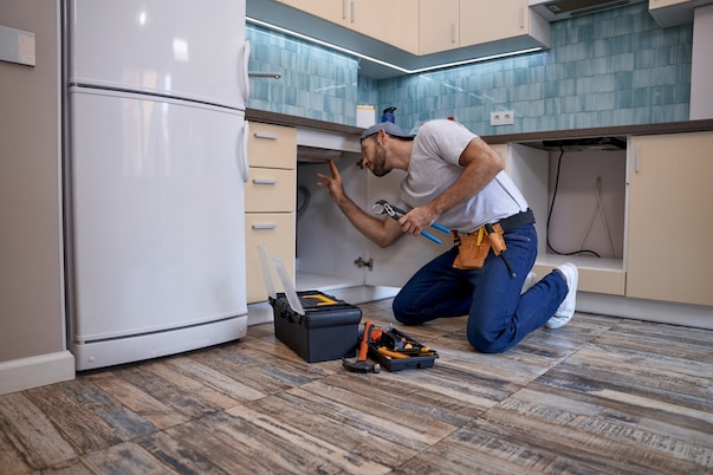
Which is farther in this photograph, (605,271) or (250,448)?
(605,271)

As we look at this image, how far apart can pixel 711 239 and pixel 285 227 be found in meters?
1.70

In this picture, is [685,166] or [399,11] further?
[399,11]

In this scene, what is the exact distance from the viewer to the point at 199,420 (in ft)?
4.08

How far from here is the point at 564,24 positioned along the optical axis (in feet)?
10.2

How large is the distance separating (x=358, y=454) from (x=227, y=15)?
1.48 metres

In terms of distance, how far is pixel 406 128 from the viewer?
3.84 metres

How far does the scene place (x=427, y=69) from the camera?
369cm

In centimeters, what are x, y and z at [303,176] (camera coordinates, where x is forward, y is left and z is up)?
(298, 30, 34)

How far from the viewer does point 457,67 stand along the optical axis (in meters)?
3.57

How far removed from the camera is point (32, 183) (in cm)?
145

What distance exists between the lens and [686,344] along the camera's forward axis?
78.0 inches

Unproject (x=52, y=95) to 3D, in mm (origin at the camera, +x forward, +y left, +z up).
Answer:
(1476, 834, 391)

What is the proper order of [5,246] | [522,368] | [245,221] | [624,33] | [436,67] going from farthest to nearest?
[436,67] → [624,33] → [245,221] → [522,368] → [5,246]

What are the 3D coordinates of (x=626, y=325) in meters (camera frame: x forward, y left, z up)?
(2.29, -1.15, -0.38)

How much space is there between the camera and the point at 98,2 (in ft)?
5.05

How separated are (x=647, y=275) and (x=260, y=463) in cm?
190

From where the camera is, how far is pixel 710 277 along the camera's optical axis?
2.12 metres

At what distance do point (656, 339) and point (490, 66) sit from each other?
2.04 meters

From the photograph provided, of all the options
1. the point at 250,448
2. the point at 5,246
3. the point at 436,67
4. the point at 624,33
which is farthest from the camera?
the point at 436,67

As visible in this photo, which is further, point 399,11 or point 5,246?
point 399,11

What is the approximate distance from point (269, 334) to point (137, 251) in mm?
648

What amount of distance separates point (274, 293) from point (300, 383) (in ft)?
1.86
